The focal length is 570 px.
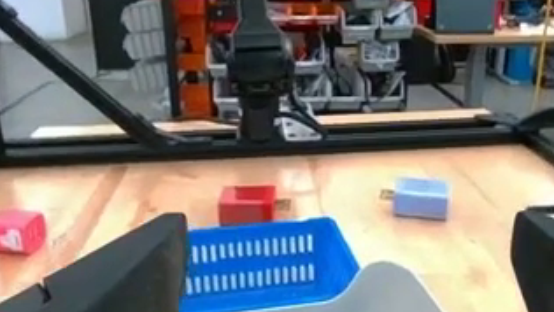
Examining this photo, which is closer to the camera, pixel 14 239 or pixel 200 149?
pixel 14 239

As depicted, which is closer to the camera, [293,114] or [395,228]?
[395,228]

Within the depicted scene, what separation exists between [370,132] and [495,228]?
0.283m

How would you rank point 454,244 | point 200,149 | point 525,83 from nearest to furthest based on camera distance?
point 454,244
point 200,149
point 525,83

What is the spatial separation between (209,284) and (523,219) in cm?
36.6

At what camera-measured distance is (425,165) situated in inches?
27.37

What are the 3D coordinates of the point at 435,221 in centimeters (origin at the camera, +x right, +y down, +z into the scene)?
(15.7, 6.4, 55.3)

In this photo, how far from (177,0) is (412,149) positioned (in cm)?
205.0

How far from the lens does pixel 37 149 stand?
29.83 inches

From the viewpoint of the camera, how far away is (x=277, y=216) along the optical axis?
0.580 metres

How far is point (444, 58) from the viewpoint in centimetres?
367.4

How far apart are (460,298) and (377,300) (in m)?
0.124

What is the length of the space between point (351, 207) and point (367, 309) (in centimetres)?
24.9

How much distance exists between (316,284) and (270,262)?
4.1 cm

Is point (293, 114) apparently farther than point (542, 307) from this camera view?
Yes

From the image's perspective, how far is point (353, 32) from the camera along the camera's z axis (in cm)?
219.5

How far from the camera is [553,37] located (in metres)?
2.183

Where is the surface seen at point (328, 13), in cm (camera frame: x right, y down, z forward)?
(20.8, -56.8, 222.4)

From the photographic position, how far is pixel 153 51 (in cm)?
272.1

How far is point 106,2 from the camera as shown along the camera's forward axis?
4128 mm

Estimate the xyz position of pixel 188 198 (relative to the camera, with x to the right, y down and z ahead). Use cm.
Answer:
(-9.7, 4.7, 63.1)

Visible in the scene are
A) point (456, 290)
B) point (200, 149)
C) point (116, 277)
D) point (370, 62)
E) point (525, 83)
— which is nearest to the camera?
point (116, 277)

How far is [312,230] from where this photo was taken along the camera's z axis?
0.448 meters
